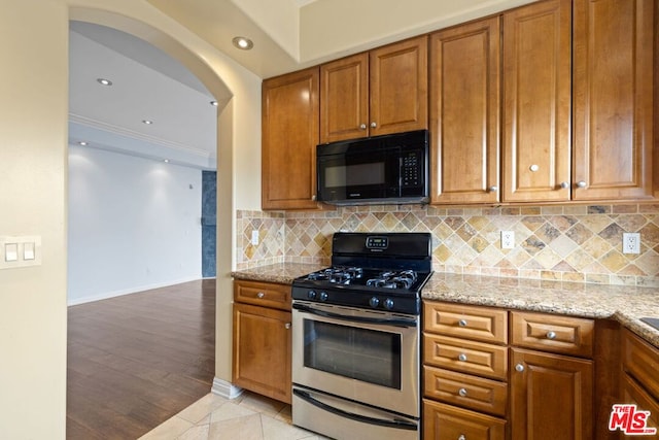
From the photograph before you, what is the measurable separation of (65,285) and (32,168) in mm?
527

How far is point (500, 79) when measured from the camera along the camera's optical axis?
1706 mm

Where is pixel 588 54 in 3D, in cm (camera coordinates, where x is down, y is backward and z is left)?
(-84, -153, -131)

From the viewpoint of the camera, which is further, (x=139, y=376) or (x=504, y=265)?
(x=139, y=376)

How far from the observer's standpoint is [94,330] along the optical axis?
11.9 ft

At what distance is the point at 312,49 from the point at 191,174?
17.8ft

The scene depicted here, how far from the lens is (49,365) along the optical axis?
4.30ft

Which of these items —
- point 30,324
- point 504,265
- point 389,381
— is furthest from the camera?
point 504,265

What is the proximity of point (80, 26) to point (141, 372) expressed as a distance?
2.66 m

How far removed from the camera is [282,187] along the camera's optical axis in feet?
7.85

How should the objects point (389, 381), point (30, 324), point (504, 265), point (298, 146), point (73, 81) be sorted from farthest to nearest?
point (73, 81), point (298, 146), point (504, 265), point (389, 381), point (30, 324)

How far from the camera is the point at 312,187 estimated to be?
89.4 inches

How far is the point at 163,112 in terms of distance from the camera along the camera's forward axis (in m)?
3.97

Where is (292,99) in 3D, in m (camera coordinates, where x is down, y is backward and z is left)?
(-0.94, -2.36, 0.29)

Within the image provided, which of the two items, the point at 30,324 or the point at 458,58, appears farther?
the point at 458,58

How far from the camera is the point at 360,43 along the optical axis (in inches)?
79.1

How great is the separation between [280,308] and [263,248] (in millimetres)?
655

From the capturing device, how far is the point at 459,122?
1803mm

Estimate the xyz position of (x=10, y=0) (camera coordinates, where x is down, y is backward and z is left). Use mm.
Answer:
(-868, -1193, 1261)

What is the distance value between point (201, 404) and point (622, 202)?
2839 millimetres

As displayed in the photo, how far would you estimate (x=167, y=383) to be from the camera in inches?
95.9

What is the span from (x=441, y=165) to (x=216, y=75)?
164 centimetres
